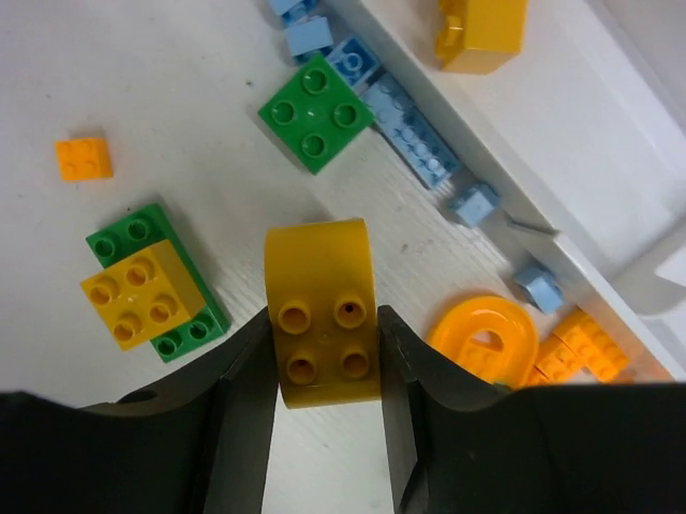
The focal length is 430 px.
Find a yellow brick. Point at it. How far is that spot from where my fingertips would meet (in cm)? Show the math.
Where the fingertips would meet: pixel (330, 314), depth ≈ 14.9 cm
Yellow brick: pixel (146, 295), depth ≈ 15.7 cm
Forward = object depth - fingertip depth = 15.7 - 14.9 = 0.8 cm
Right of the fingertips ≈ -6.9 cm
Down from the fingertips ≈ -0.6 cm
Straight-line distance = sqrt(forward^2 + right^2 + down^2) = sqrt(0.8^2 + (-6.9)^2 + (-0.6)^2) = 7.0 cm
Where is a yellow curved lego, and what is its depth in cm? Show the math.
Location: (317, 262)
Edges: (313, 224), (332, 402)
Apparent span = sqrt((332 - 313)^2 + (402 - 224)^2) = 179 px
Real span ≈ 5.6 cm
Distance = focal length * real span / apparent span = 430 * 5.6 / 179 = 13.5 cm
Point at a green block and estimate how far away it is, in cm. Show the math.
Location: (315, 112)
Edges: (287, 82), (345, 145)
Apparent span = sqrt((345 - 287)^2 + (145 - 82)^2) = 86 px
Real span ≈ 3.0 cm
Distance = focal length * real span / apparent span = 430 * 3.0 / 86 = 15.0 cm
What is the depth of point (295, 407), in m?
0.132
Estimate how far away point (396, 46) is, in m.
0.136
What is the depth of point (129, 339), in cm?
15.8
